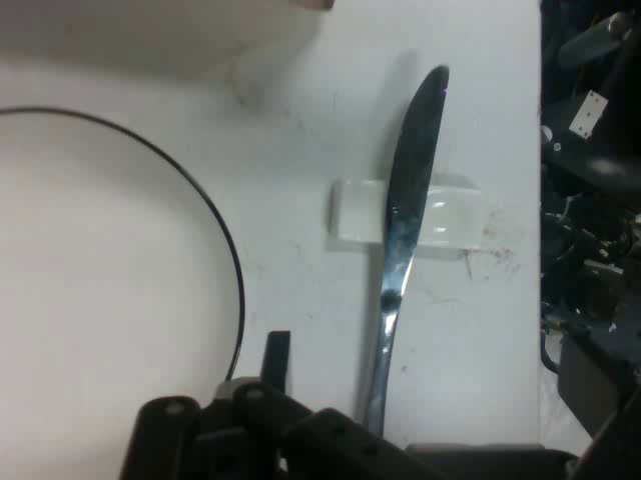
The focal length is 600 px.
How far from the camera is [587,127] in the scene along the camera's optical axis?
563 mm

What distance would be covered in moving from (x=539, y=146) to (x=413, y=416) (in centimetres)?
15.6

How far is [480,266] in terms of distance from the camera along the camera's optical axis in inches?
12.46

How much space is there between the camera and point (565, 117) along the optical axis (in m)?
0.574

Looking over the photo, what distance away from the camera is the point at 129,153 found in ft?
0.979

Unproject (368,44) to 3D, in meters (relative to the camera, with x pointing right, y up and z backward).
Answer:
(0.023, 0.098, -0.304)

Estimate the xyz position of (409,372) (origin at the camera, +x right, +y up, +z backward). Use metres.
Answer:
(0.046, -0.070, -0.320)

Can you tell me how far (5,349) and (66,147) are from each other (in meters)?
0.106

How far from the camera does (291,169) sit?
0.307 metres

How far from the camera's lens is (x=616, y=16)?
0.595m

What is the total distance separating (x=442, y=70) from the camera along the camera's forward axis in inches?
11.61

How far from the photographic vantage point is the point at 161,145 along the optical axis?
0.302 m

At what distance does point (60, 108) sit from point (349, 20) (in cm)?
14.7

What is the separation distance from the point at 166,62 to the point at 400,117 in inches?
4.67

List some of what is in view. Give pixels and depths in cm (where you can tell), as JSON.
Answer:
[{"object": "knife", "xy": [406, 220], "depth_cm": 29.8}, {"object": "clear-white block", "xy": [452, 216]}]
